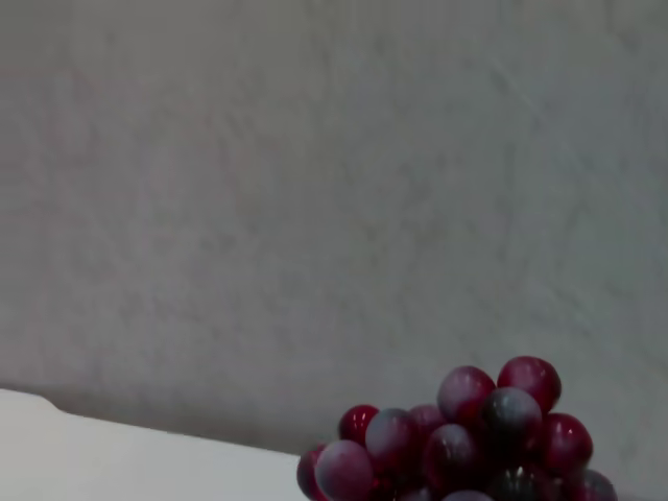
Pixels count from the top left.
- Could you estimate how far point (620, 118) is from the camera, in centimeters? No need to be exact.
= 45
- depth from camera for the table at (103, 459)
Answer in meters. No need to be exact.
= 0.51
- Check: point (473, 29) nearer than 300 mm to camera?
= no
